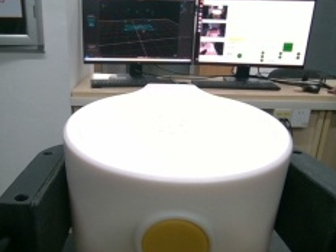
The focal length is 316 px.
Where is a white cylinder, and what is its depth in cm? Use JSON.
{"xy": [175, 210], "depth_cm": 6.4}
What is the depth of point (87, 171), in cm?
6.9
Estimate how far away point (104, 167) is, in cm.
6.6
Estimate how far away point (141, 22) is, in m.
1.563
